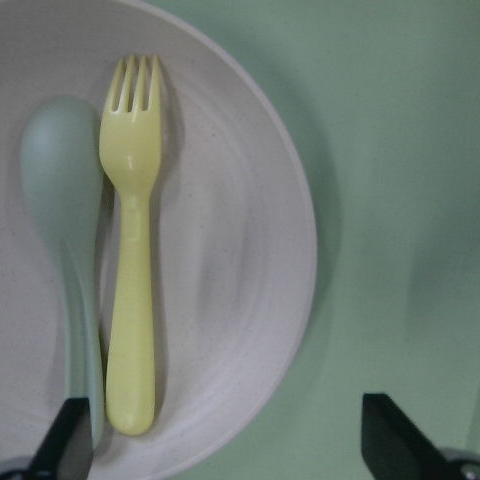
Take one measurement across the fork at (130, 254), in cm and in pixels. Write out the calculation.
Real span ~ 16.0 cm
Endpoints: (130, 55), (130, 434)
Span in pixels = 434 - 55 = 379 px
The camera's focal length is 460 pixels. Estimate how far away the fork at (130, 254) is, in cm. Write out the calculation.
Depth = focal length * real span / span in pixels = 460 * 16.0 / 379 = 19.4 cm
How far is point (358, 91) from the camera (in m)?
0.188
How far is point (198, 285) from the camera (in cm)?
20.3
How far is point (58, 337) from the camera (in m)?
0.212
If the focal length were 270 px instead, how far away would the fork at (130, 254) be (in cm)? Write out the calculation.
Depth = focal length * real span / span in pixels = 270 * 16.0 / 379 = 11.4 cm
